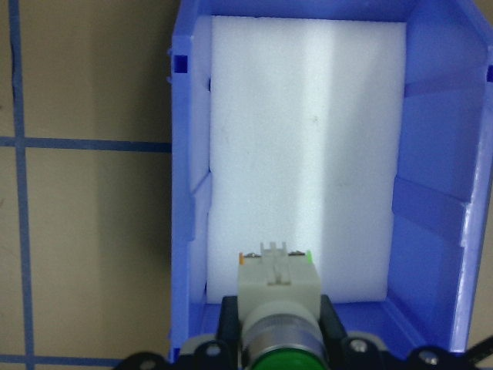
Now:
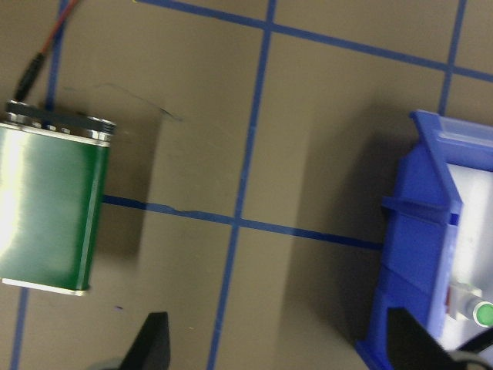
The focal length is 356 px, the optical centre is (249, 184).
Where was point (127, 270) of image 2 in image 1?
out of view
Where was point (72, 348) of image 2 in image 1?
out of view
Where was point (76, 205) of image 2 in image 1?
out of view
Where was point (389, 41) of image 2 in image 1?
out of view
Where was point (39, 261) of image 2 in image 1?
out of view
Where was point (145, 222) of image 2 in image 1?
out of view
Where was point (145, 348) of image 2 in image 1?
on the gripper
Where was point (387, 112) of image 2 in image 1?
out of view
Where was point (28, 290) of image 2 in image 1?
out of view
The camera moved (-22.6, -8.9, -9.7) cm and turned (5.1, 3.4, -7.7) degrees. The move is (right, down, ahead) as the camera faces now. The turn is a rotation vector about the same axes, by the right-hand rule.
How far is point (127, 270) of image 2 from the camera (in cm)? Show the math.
In image 1: out of view, so can't triangulate
Estimated depth ≈ 43.4 cm
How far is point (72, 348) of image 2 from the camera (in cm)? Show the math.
In image 1: out of view, so can't triangulate
Estimated depth ≈ 43.7 cm
